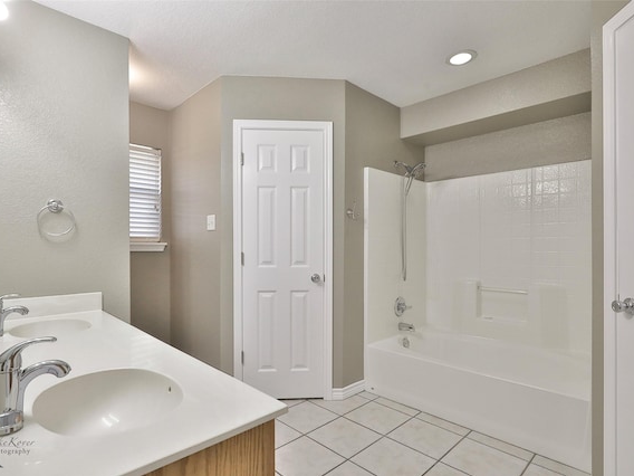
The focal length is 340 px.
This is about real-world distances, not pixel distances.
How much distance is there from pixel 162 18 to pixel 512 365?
131 inches

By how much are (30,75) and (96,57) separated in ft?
1.20

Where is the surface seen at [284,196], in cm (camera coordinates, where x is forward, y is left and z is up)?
(254, 25, 31)

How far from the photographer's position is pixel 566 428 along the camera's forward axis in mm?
1851

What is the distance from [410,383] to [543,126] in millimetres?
2260

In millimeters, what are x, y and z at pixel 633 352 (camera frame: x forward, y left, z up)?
(1360, -1220, -442)

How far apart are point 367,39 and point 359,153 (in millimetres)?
823

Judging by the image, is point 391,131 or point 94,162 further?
point 391,131

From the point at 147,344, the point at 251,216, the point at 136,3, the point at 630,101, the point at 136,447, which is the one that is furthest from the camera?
the point at 251,216

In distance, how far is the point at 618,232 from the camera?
1.42 meters

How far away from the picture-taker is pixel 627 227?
139 cm

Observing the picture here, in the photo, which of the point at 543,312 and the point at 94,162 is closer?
the point at 94,162

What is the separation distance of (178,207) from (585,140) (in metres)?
3.30

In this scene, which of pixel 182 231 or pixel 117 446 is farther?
pixel 182 231

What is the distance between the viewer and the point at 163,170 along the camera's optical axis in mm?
3153

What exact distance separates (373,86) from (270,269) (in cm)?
164

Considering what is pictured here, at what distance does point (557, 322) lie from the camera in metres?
2.68

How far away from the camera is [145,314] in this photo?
3.00 meters

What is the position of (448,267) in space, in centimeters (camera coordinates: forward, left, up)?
(329, -124, -28)

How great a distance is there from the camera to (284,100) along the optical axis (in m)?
2.56

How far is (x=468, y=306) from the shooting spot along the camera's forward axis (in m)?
3.12

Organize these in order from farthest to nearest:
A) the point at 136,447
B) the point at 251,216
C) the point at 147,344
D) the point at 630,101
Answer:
the point at 251,216 > the point at 630,101 > the point at 147,344 > the point at 136,447

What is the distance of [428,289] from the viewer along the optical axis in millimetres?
3419
